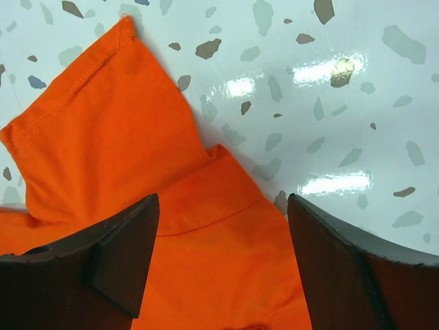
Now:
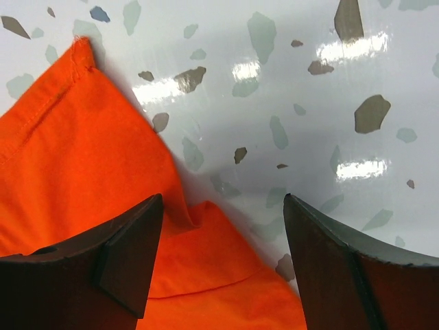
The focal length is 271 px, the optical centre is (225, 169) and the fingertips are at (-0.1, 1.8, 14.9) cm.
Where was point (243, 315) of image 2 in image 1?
[246, 242]
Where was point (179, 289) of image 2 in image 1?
[193, 224]
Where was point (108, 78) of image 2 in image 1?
[146, 46]
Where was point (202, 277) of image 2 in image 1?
[213, 210]
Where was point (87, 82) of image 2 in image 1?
[129, 49]
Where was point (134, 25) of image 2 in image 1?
[167, 7]
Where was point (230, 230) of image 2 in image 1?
[237, 168]
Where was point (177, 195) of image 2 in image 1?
[194, 142]
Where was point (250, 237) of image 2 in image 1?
[253, 175]
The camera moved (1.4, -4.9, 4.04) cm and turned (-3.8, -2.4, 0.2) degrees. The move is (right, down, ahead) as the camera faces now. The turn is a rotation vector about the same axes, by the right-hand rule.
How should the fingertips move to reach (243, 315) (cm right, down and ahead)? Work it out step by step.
Match in image 1: (246, 242)
Lens distortion: small
Corrected for the turn = (246, 242) rotated by (3.8, 2.4, -0.2) degrees = (257, 223)
Disparity in y = 223 - 315 = -92 px
Pixels from centre = 223 - 169 = 54 px
Depth = (focal length × move down - pixels from centre × move ahead) / disparity = (271 × (-4.9) - 54 × 4.04) / (-92) = (-1327.9 - 218.16) / (-92) = -1546.06 / (-92) = 16.8 cm
Right of the camera = (x - centre x) × depth / focal length = (243 - 225) × 16.8 / 271 = 1.1 cm
Down from the camera = (y - centre y) × depth / focal length = (315 - 169) × 16.8 / 271 = 9.1 cm
Offset = (right, down, depth) - fingertips = (1.1, 9.1, 16.8) - (-0.1, 1.8, 14.9) = (1.2, 7.3, 1.9) cm
Between the fingers? no
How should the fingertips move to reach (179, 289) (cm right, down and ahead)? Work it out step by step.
Match in image 1: (193, 224)
Lens distortion: small
Corrected for the turn = (193, 224) rotated by (3.8, 2.4, -0.2) degrees = (205, 205)
Disparity in y = 205 - 289 = -84 px
Pixels from centre = 205 - 169 = 36 px
Depth = (focal length × move down - pixels from centre × move ahead) / disparity = (271 × (-4.9) - 36 × 4.04) / (-84) = (-1327.9 - 145.44) / (-84) = -1473.34 / (-84) = 17.5 cm
Right of the camera = (x - centre x) × depth / focal length = (179 - 225) × 17.5 / 271 = -3.0 cm
Down from the camera = (y - centre y) × depth / focal length = (289 - 169) × 17.5 / 271 = 7.7 cm
Offset = (right, down, depth) - fingertips = (-3.0, 7.7, 17.5) - (-0.1, 1.8, 14.9) = (-2.9, 5.9, 2.6) cm
Between the fingers? no
